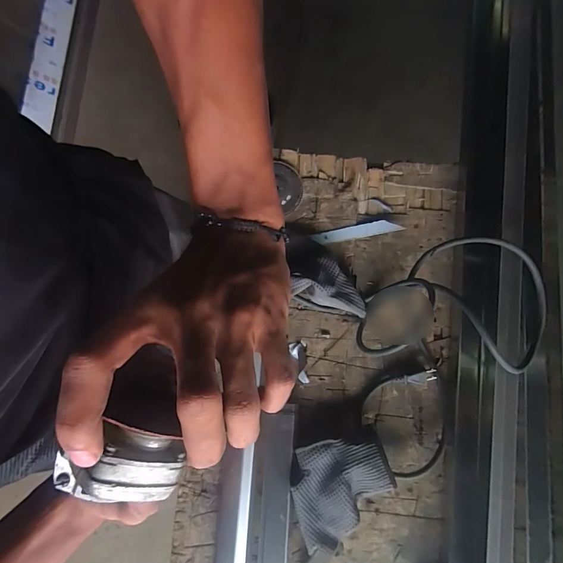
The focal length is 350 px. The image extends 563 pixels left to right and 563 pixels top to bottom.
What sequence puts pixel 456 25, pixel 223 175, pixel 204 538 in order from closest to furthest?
1. pixel 223 175
2. pixel 204 538
3. pixel 456 25

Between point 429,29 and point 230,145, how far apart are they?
1.429 meters

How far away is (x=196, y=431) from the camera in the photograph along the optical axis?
6.04 inches

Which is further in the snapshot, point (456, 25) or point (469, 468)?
point (456, 25)

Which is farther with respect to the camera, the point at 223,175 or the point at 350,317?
the point at 350,317

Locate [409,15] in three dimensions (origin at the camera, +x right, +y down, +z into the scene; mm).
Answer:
(451, -938, 1224)

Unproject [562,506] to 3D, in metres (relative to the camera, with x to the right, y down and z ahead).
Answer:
(0.388, 0.310, 0.479)

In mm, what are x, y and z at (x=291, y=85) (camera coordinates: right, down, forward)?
(41, -813, 1438)

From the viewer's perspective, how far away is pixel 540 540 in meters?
0.460

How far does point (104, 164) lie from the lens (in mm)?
449

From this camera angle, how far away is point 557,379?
0.511 meters

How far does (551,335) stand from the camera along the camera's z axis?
0.525m

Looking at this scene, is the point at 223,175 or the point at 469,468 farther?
the point at 469,468

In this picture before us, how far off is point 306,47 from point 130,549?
1936mm

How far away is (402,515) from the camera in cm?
48.4

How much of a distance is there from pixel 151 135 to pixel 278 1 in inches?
28.18

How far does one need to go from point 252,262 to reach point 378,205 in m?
0.408

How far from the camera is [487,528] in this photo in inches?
18.13

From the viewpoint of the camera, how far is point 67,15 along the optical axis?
1.456 meters

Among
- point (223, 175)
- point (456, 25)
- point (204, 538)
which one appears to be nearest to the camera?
point (223, 175)

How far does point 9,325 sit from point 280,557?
0.442m

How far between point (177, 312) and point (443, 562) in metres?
0.543

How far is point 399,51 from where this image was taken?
131.8 centimetres
